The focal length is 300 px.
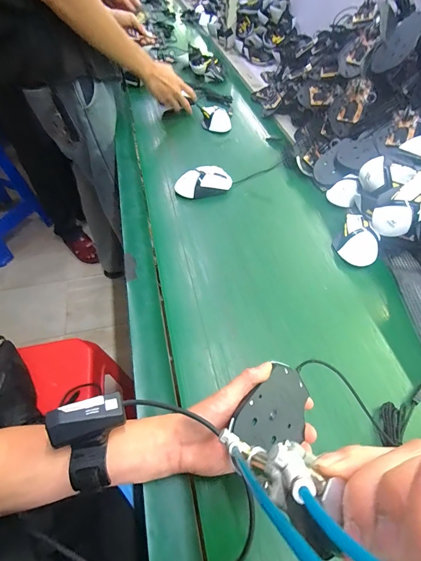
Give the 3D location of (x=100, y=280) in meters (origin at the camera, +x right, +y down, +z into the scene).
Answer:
(-0.555, 0.001, 1.530)

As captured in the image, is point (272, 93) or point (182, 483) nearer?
point (182, 483)

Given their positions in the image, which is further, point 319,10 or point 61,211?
point 61,211

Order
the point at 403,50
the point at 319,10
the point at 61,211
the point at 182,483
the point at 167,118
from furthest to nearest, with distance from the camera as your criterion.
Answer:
the point at 61,211 > the point at 319,10 > the point at 167,118 > the point at 403,50 > the point at 182,483

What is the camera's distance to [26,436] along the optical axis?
319 millimetres

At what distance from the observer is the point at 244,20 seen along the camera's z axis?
127.8 centimetres

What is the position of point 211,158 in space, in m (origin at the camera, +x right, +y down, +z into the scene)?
(0.004, -0.334, 0.826)

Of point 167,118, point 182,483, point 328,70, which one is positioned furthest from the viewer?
point 167,118

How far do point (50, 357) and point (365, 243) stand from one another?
2.395ft

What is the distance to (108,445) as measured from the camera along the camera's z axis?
30.9 centimetres

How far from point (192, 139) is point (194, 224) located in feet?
1.234

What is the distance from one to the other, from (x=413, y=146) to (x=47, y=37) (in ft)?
3.270

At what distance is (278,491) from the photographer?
0.153 metres

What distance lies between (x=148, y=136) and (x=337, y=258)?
0.665 m

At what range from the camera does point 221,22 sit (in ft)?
4.832

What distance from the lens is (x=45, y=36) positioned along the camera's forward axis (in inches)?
33.46

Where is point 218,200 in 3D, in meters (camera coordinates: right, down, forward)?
(0.018, -0.172, 0.648)

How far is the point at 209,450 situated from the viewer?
0.312 meters

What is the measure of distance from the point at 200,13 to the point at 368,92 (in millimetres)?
1461

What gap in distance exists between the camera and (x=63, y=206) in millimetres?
1773

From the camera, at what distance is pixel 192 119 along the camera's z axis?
0.913 meters

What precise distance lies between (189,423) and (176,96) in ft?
2.744

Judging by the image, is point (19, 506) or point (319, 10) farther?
point (319, 10)
